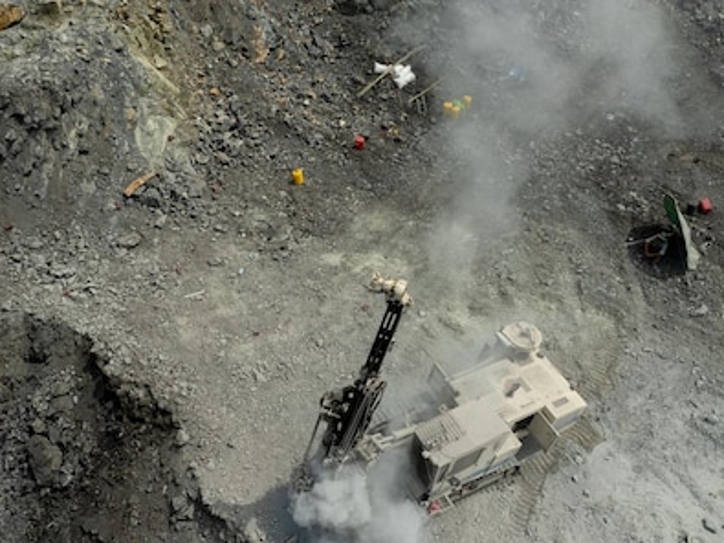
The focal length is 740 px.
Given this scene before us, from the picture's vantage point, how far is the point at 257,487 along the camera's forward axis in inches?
570

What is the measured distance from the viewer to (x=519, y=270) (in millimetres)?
19507

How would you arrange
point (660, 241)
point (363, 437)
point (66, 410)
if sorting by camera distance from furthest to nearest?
point (660, 241) → point (66, 410) → point (363, 437)

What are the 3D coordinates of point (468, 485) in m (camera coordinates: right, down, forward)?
(2.08, 4.23, 14.73)

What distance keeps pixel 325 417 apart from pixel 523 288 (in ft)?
28.0

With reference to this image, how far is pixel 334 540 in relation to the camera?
45.3 feet

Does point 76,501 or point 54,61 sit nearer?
point 76,501

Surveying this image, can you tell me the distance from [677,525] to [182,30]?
1737cm

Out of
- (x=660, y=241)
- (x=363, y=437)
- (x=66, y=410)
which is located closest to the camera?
(x=363, y=437)

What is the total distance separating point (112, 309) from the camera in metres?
16.6

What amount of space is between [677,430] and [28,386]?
1455 cm

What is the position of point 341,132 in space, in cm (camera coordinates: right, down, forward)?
(-63, -409, 2206)

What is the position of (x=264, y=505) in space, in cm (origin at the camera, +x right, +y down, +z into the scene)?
(-192, 461, 1425)

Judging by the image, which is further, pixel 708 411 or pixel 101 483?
pixel 708 411

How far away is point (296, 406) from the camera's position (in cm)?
1588

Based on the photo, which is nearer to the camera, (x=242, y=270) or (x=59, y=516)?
(x=59, y=516)

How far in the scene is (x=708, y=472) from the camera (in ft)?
54.4

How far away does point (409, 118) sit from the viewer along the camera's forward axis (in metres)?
22.9

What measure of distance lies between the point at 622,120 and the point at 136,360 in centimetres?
1637

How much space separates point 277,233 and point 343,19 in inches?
355

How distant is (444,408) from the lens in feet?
47.0

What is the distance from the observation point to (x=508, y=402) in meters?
14.5

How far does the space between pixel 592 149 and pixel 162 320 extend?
45.0 ft
